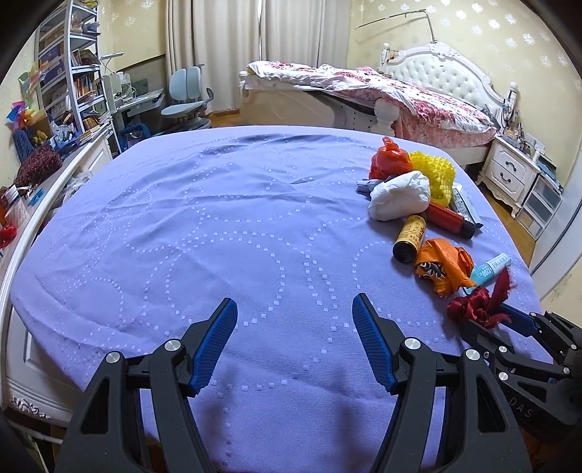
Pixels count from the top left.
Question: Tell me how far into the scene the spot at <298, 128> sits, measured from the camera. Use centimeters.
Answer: 39.4 cm

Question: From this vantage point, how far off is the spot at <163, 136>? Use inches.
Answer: 17.0 in

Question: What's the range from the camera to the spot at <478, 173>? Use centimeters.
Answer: 147.0 cm

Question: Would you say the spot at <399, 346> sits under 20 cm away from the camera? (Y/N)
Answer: Y

